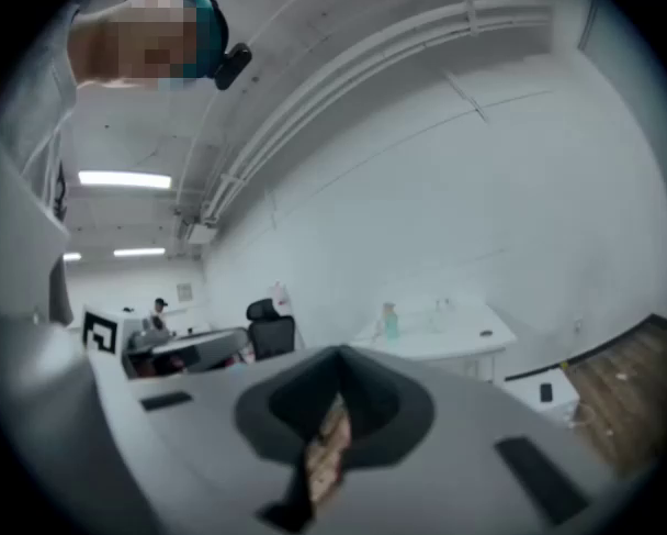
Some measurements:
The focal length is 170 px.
What distance is the spot at pixel x=436, y=127 from the camera at?
a) 126 cm b) 88 cm
-> b
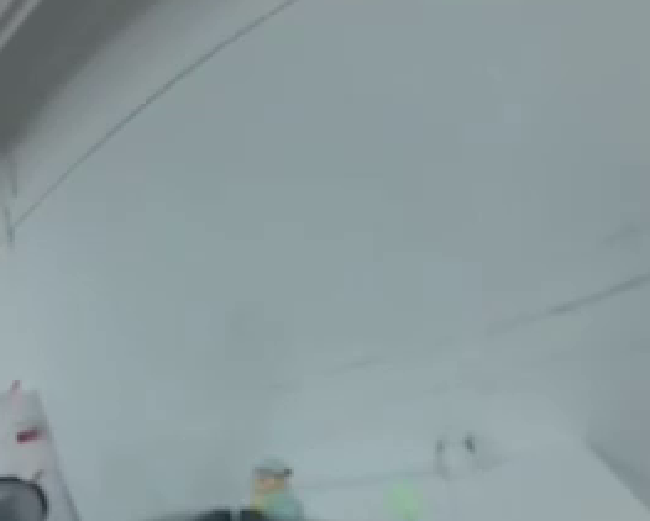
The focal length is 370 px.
What distance is the spot at pixel x=189, y=490 from the camera at?
a) 103 cm b) 191 cm
-> a
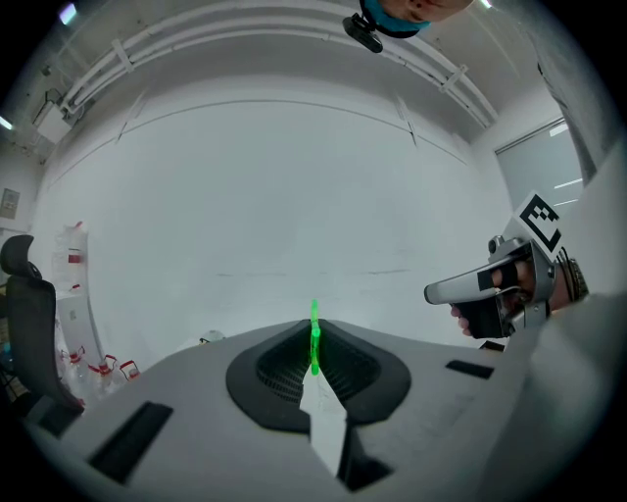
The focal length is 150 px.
What distance is the spot at pixel x=272, y=192 from the camera at?
a) 64 cm b) 34 cm
-> a
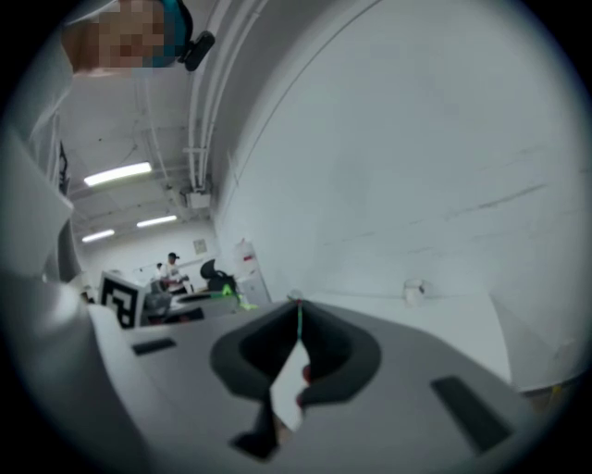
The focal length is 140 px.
What distance is the spot at pixel x=230, y=155 from the camera at?
a) 48 cm b) 94 cm c) 185 cm d) 24 cm
-> c
